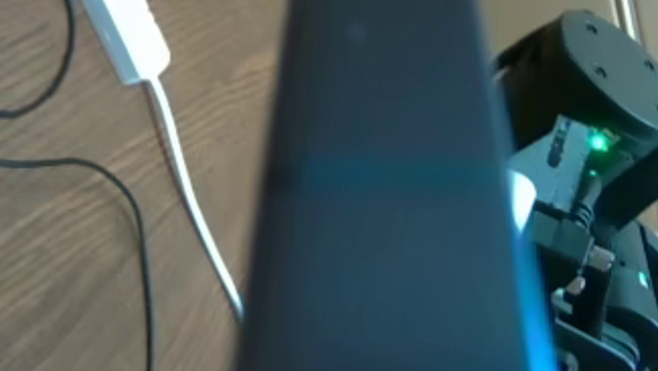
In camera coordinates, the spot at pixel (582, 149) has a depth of 17.6cm.
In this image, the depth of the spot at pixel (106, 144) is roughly 55.4cm.
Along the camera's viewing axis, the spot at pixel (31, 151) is 47.8cm out.
